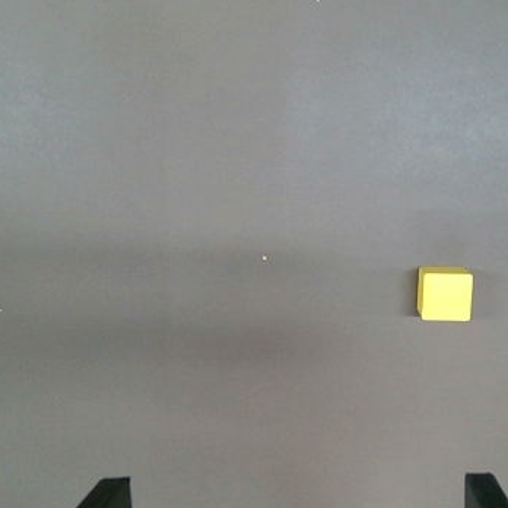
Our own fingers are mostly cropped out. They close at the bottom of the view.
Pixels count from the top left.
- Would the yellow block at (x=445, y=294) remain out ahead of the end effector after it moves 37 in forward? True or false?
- false
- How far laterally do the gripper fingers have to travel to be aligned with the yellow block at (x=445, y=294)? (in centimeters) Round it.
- right 13 cm
